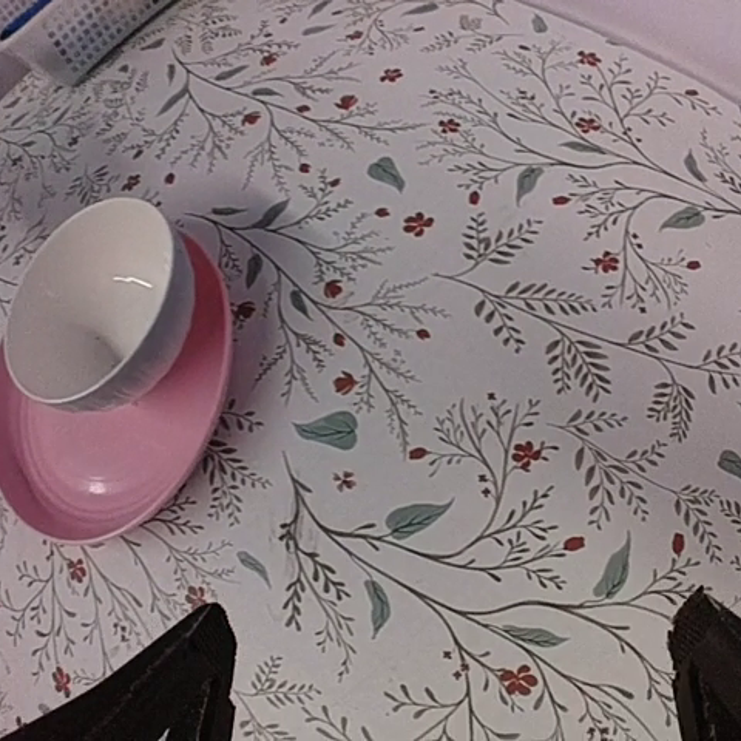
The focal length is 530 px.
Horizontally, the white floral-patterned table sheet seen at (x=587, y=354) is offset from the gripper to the right.
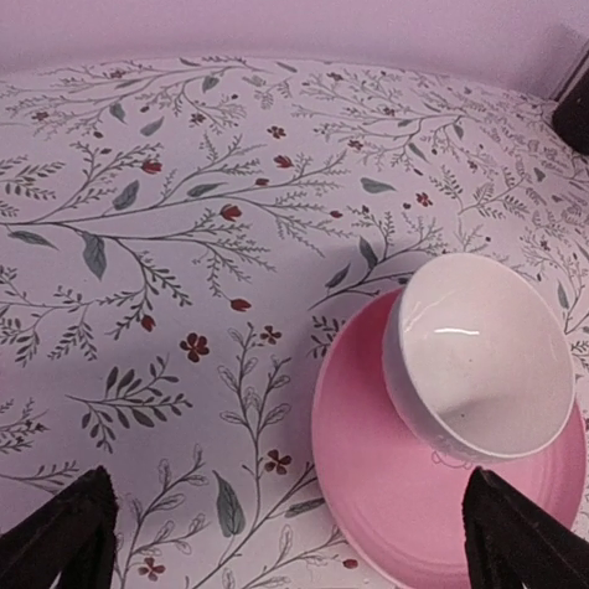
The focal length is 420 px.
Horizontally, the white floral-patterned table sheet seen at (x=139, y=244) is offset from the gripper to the left.
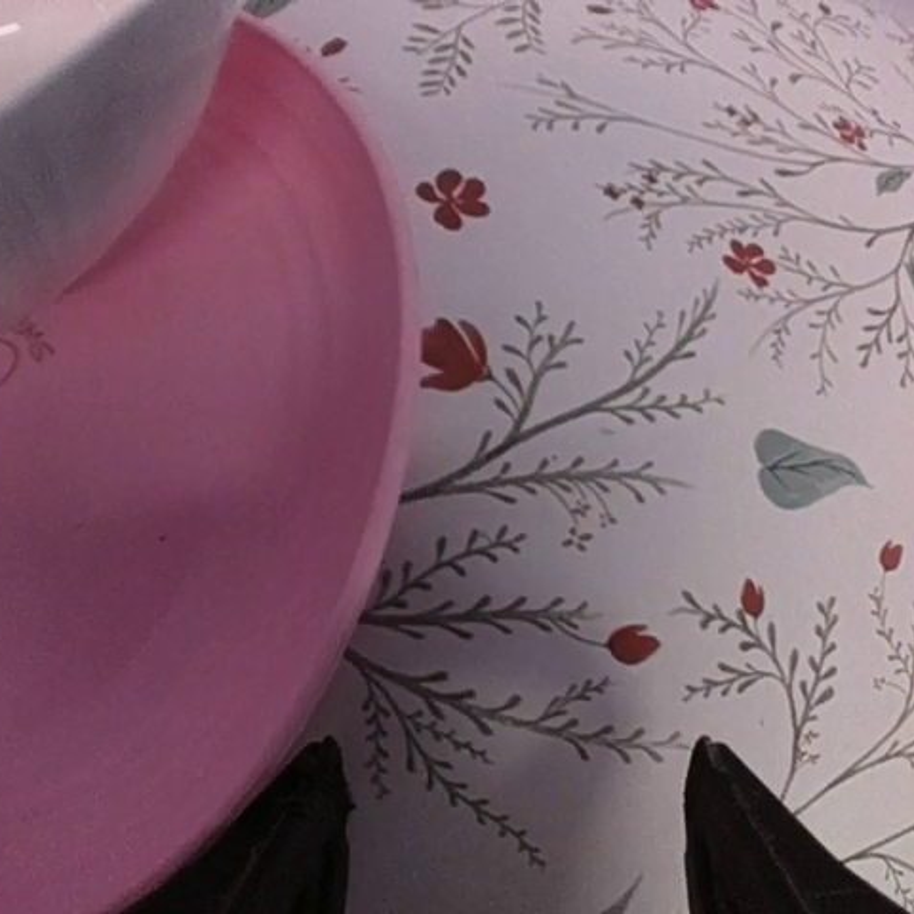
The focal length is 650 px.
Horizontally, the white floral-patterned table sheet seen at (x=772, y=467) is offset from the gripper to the right.
